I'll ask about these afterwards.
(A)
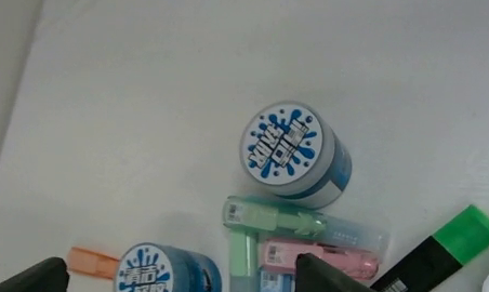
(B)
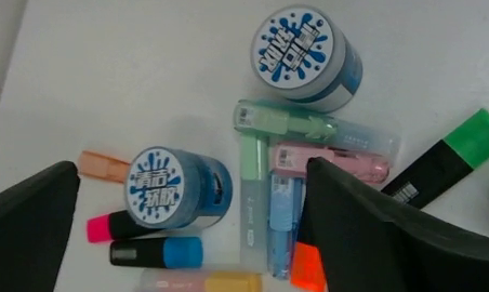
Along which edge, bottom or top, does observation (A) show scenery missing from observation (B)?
Top
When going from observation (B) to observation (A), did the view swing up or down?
Up
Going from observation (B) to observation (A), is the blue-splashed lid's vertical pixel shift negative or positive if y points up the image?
Negative
